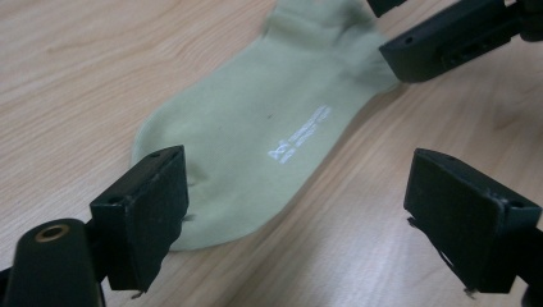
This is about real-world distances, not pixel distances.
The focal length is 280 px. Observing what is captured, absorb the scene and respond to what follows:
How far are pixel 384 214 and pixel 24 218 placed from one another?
0.170 meters

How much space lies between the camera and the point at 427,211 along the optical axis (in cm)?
8.5

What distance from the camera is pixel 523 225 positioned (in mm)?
60

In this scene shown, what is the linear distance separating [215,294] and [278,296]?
0.090ft

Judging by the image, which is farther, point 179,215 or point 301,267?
point 301,267

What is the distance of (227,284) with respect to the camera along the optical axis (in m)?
0.121

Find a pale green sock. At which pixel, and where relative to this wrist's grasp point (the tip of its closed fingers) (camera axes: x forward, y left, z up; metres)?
[269,134], offset (0.040, 0.011, 0.018)

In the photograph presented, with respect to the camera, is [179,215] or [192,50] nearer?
[179,215]

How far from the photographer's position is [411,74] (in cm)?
14.6

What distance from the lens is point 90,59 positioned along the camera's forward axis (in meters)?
0.162

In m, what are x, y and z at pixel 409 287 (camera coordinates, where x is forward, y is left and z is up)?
(0.132, -0.066, -0.064)

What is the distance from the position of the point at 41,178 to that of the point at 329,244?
0.141 meters

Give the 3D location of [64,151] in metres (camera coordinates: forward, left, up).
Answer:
(0.137, 0.103, 0.001)

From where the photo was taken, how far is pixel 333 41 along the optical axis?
0.587 feet

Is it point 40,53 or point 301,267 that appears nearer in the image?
point 301,267

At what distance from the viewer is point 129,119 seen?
5.86 inches

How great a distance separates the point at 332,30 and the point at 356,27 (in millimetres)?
23

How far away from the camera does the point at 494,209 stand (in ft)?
0.201
